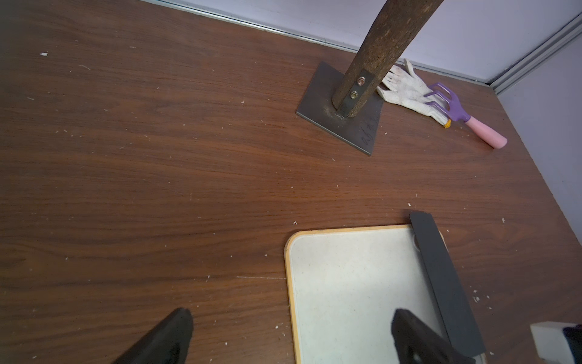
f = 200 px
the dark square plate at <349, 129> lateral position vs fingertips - right 0.097 m
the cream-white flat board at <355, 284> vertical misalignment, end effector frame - down 0.119 m
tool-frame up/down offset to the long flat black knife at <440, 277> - down 0.140 m
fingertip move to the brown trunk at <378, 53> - right 0.109 m, then up 0.119 m, then forward 0.237 m
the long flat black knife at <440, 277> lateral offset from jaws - right 0.210 m
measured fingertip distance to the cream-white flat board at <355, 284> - 0.183 m
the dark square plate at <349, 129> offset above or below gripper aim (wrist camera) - up 0.023 m
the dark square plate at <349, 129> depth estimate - 0.339 m
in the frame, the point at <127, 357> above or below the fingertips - below
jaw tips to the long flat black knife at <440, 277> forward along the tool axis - 0.143 m
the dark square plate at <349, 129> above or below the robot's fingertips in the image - above
